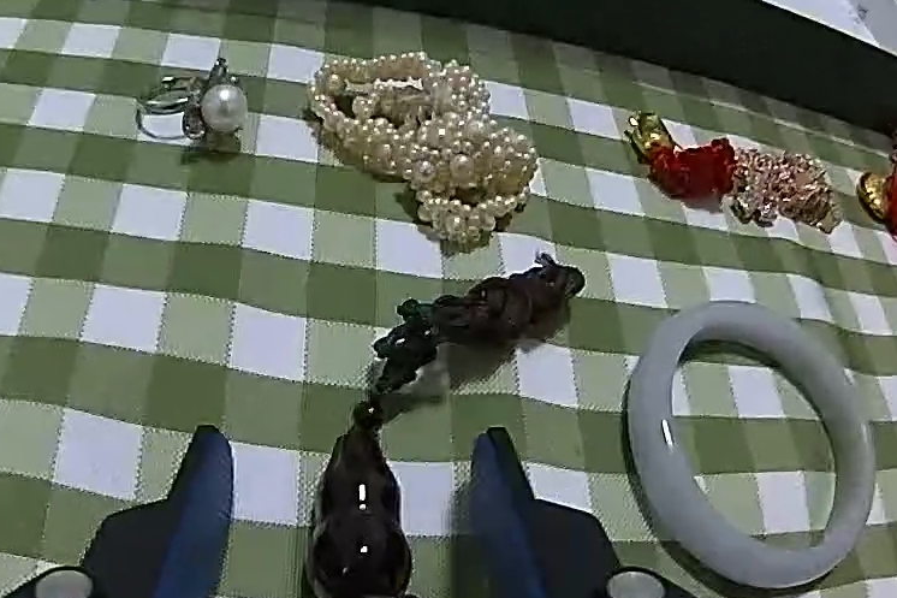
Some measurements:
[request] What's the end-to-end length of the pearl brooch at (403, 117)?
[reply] 5.7 cm.
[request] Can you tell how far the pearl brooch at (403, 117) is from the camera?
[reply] 18.3 cm.
